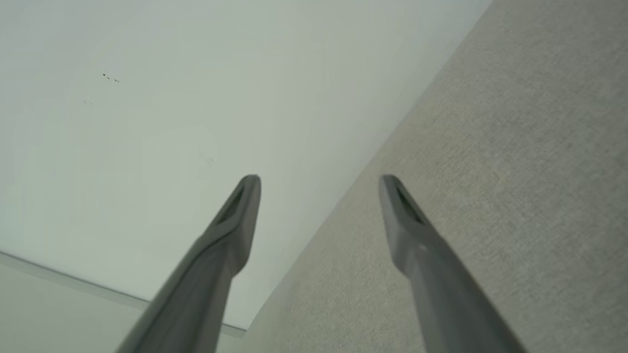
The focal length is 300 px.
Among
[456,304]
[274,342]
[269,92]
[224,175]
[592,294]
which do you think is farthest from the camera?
[224,175]

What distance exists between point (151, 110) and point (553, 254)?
731 mm

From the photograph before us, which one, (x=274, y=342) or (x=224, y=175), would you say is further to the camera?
(x=224, y=175)

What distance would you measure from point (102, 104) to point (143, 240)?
1.399ft

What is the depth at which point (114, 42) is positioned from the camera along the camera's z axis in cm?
58.3

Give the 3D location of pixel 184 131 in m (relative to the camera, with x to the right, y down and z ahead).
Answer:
(-0.299, -0.105, 0.683)

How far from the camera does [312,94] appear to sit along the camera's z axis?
24.15 inches

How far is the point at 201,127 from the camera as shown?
67.4cm

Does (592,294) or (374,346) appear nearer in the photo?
(592,294)

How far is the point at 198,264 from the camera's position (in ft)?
0.244

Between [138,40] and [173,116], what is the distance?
0.539ft

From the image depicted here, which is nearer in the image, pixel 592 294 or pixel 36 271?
pixel 592 294

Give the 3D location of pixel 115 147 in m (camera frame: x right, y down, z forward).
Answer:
(-0.487, -0.071, 0.722)

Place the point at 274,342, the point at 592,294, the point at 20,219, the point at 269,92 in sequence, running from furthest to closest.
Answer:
the point at 20,219, the point at 269,92, the point at 274,342, the point at 592,294

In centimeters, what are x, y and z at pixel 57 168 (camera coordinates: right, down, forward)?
(-68.1, -2.1, 77.1)

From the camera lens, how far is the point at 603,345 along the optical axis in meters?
0.135

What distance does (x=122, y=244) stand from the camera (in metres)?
0.911

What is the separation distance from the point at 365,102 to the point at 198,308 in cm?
59.2

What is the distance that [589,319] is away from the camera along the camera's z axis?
143 mm

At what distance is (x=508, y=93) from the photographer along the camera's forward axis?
0.835ft

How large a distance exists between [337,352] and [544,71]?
12.90 inches

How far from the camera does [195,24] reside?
0.555 meters

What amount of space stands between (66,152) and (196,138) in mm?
361
